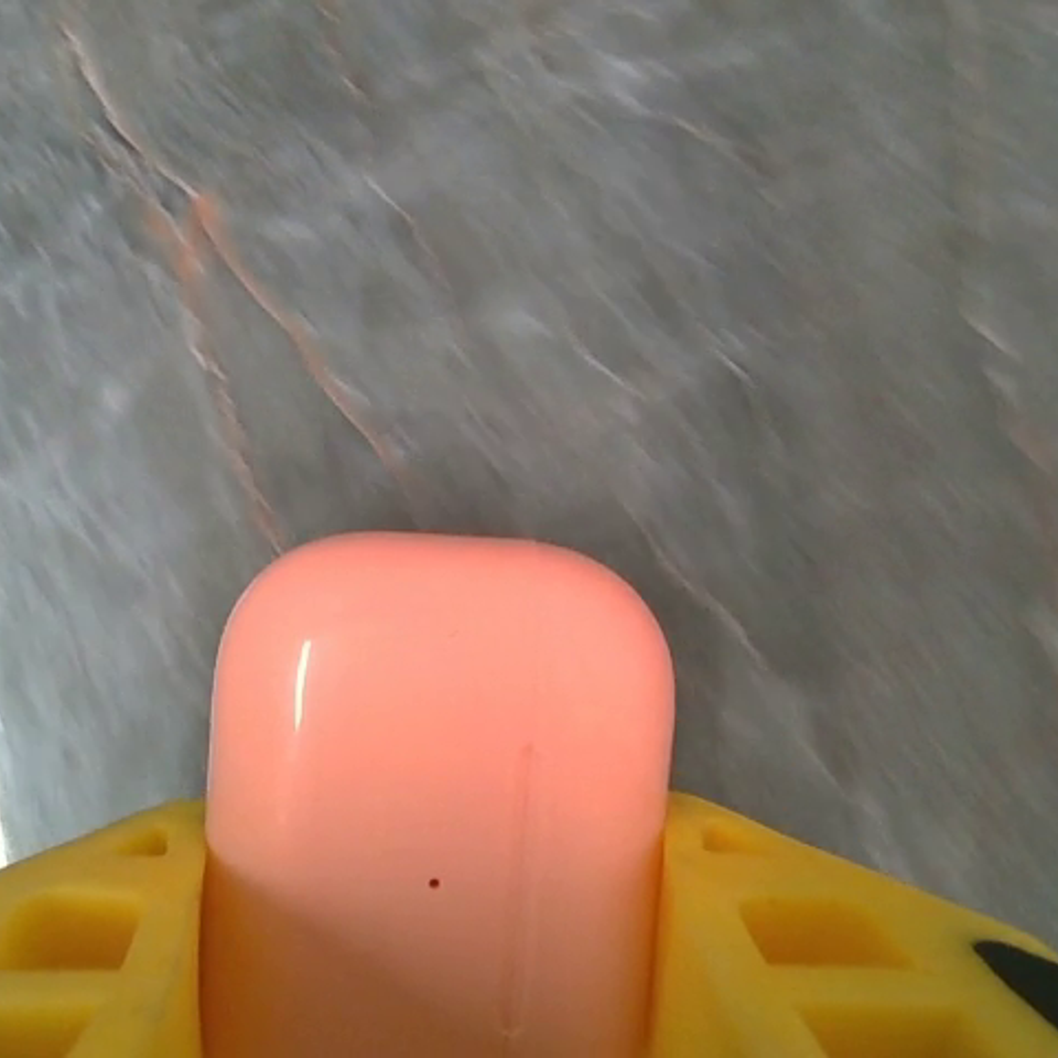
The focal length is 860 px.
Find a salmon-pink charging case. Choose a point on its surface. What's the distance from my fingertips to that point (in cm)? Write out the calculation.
Where the fingertips would meet: at (442, 845), depth: about 9.3 cm
Salmon-pink charging case: at (446, 710), depth: about 7.6 cm
Forward = object depth - fingertip depth = 7.6 - 9.3 = -1.7 cm
Right of the fingertips: about 0.0 cm
Down from the fingertips: about -1.9 cm
Distance = sqrt(forward^2 + right^2 + down^2) = sqrt((-1.7)^2 + 0.0^2 + (-1.9)^2) = 2.5 cm
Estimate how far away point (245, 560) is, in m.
0.104
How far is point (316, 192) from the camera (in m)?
0.104
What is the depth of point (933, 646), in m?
0.110
